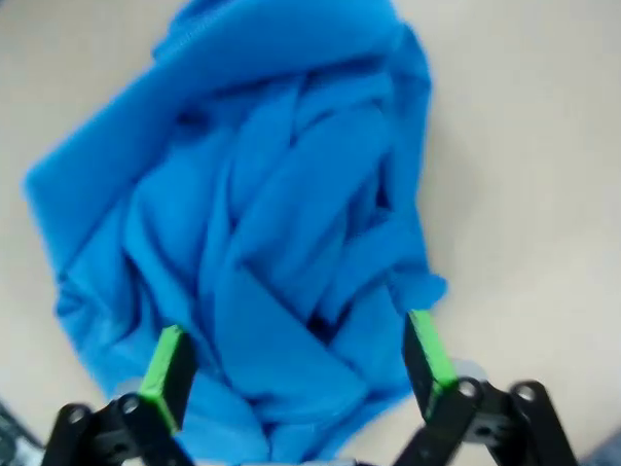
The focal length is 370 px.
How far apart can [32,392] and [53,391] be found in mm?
30

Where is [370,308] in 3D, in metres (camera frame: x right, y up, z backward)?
(0.024, -0.030, -0.148)

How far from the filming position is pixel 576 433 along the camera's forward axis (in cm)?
22.8

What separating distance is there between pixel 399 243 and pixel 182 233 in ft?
0.273

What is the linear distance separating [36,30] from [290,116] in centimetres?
18.2

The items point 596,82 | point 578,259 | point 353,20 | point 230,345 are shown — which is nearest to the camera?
point 353,20

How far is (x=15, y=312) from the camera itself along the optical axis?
206mm

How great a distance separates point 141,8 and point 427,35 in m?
0.147

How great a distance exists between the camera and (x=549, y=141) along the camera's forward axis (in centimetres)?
17.1

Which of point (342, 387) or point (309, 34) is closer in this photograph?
point (309, 34)

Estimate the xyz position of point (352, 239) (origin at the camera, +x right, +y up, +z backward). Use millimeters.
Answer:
(16, -2, -144)

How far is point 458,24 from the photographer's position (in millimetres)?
158

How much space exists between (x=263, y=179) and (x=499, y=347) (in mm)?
175

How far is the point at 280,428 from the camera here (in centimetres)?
16.8

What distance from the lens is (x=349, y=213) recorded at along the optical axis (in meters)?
0.140

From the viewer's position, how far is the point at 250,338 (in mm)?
137

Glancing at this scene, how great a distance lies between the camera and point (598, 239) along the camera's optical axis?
18.4 cm

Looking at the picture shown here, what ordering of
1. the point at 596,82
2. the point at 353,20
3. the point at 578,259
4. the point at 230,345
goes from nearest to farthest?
the point at 353,20, the point at 230,345, the point at 596,82, the point at 578,259

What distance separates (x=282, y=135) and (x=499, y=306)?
0.157 meters

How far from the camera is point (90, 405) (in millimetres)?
225

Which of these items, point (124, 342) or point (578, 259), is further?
point (578, 259)

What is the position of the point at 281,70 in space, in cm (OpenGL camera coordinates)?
(-1.0, 5.8, -12.5)

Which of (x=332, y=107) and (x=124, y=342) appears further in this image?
(x=124, y=342)
